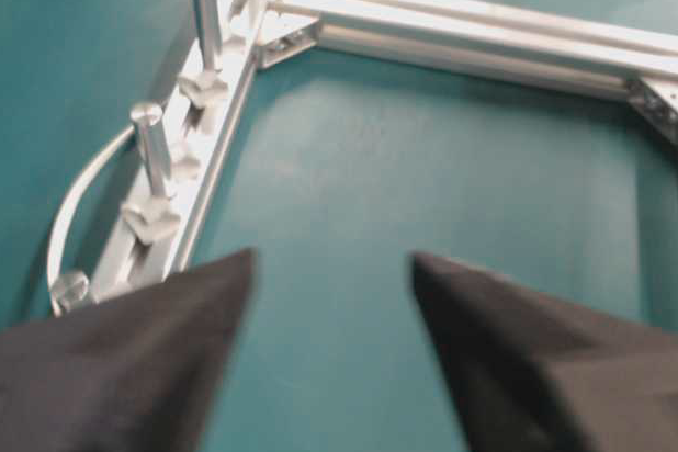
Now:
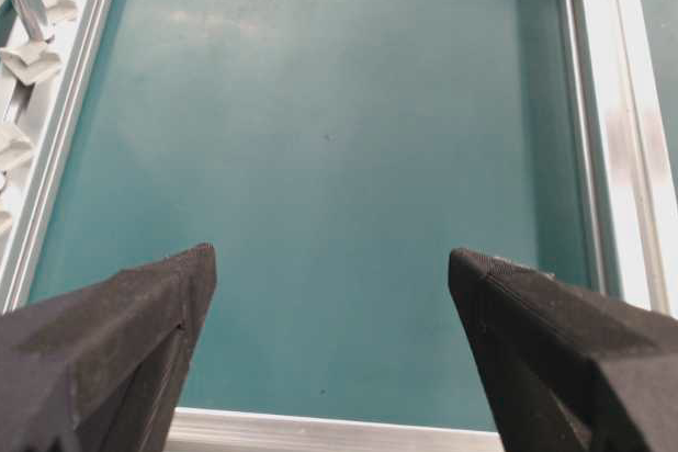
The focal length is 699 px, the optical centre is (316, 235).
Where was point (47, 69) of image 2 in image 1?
[167, 229]
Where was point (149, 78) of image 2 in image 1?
[260, 236]
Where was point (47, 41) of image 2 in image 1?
[170, 198]
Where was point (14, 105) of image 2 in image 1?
[131, 262]
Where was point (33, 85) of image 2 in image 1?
[151, 244]
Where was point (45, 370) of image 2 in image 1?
on the gripper
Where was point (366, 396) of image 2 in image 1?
out of view
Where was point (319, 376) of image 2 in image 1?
out of view
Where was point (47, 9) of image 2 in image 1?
[173, 165]
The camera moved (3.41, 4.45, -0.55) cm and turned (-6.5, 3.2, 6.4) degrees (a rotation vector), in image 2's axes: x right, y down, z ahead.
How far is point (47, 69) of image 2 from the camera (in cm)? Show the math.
Same point in image 1: (167, 229)
Lens distortion: small
Without the rotation = (167, 229) rotated by (6.5, -3.2, -6.4) degrees = (120, 168)
Disparity in y = 168 - 69 = 99 px
Pixels from centre = 168 - 235 = -67 px
Depth = (focal length * move down - pixels from centre * move ahead) / disparity = (699 * 4.45 - (-67) * (-0.55)) / 99 = (3110.55 - 36.85) / 99 = 3073.7 / 99 = 31.0 cm
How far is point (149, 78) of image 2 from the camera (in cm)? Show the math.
Same point in image 1: (260, 236)
Lens distortion: small
Without the rotation = (260, 236) rotated by (6.5, -3.2, -6.4) degrees = (216, 165)
Disparity in y = 165 - 78 = 87 px
Pixels from centre = 165 - 235 = -70 px
Depth = (focal length * move down - pixels from centre * move ahead) / disparity = (699 * 4.45 - (-70) * (-0.55)) / 87 = (3110.55 - 38.5) / 87 = 3072.05 / 87 = 35.3 cm
